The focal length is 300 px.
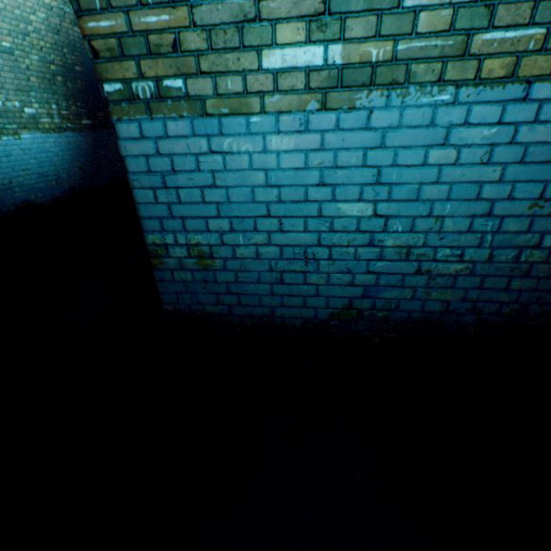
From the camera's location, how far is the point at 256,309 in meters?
2.15

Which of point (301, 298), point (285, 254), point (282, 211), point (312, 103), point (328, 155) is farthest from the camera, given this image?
point (301, 298)

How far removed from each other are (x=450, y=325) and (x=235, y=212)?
1.62 meters

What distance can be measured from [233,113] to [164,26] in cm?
48

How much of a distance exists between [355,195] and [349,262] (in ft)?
1.38

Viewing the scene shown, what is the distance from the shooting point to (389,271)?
1.90m

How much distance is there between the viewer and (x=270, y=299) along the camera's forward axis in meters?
2.10

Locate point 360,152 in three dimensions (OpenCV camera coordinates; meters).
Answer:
(0.45, -0.66, 1.60)

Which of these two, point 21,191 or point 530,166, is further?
point 21,191

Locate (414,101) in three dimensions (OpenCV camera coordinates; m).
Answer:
(0.68, -0.85, 1.47)

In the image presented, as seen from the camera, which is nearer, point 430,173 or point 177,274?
point 430,173

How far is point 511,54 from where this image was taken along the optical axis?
4.42ft

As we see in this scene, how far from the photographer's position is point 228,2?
136 cm

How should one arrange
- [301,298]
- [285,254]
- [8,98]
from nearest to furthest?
[285,254] < [301,298] < [8,98]

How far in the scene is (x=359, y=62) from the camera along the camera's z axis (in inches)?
55.9

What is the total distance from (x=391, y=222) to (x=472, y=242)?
1.59 ft

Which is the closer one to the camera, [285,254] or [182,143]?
[182,143]

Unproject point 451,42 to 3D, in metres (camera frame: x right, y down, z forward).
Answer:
(0.78, -1.04, 1.35)

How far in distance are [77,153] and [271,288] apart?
766 centimetres

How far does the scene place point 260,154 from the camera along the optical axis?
166 cm

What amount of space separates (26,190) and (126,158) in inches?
234

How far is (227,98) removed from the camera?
1.55 meters

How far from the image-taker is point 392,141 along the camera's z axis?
156 centimetres
